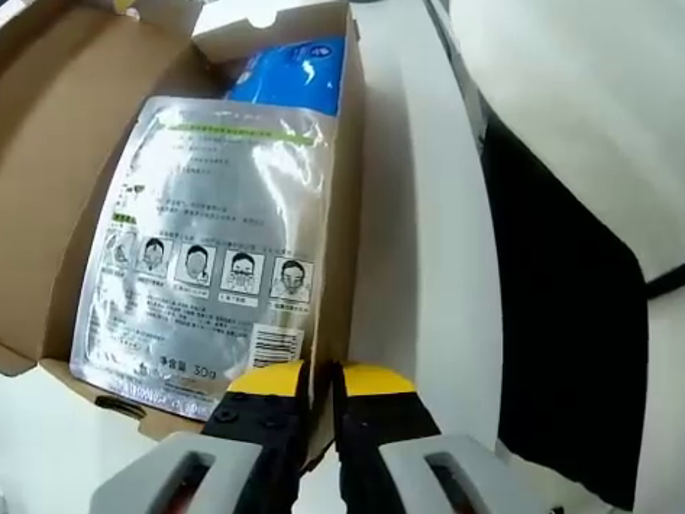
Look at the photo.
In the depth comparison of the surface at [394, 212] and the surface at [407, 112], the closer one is the surface at [394, 212].
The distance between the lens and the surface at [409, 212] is 0.205 metres.
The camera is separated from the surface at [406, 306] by 0.181 metres.
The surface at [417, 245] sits 0.195 metres from the camera.
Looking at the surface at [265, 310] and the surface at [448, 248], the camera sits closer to the surface at [265, 310].
